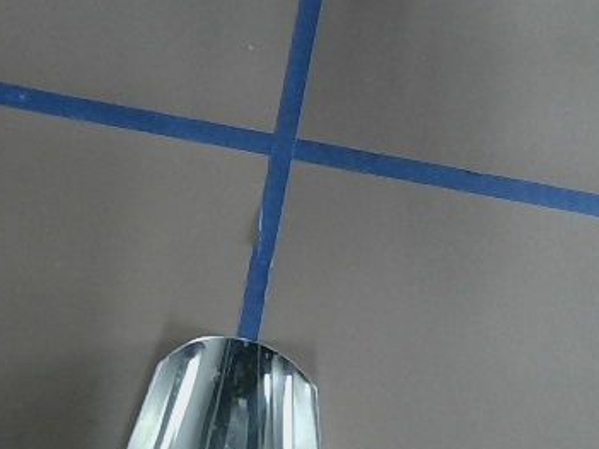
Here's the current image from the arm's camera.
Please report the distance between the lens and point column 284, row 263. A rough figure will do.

Somewhere near 35 centimeters.

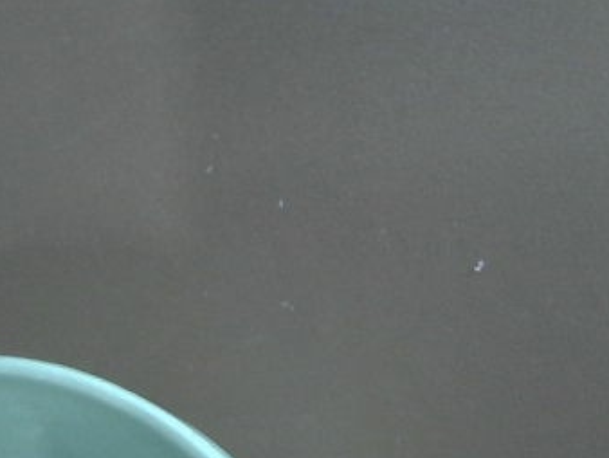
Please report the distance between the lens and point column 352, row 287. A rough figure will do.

Somewhere near 19 centimeters.

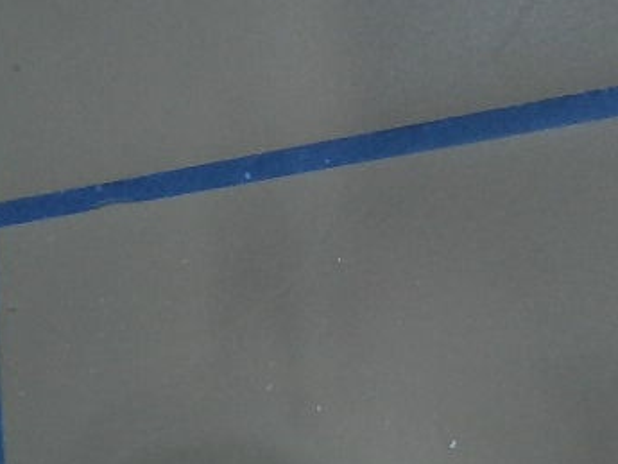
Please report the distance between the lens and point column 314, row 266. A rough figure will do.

Somewhere near 29 centimeters.

